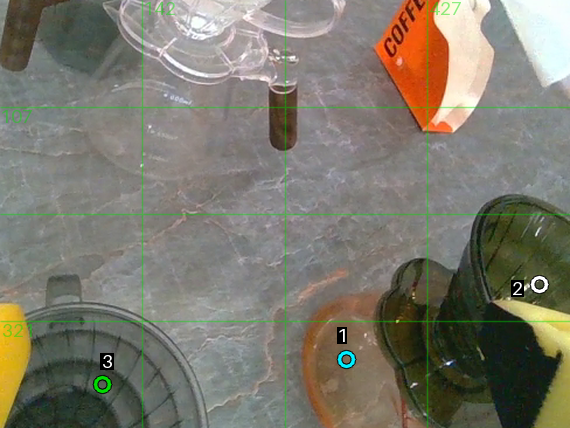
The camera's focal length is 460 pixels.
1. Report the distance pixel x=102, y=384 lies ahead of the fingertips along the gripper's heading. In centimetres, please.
Close to 7.5 cm.
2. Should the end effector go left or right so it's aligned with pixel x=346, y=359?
For pixel x=346, y=359, it's right.
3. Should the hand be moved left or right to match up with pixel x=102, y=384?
Easy: left.
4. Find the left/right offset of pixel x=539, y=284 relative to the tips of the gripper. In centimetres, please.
From here, 15.0 cm right.
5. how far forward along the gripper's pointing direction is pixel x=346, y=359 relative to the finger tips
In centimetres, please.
Close to 15.8 cm.
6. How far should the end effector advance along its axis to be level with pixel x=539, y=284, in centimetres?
Close to 11.9 cm.
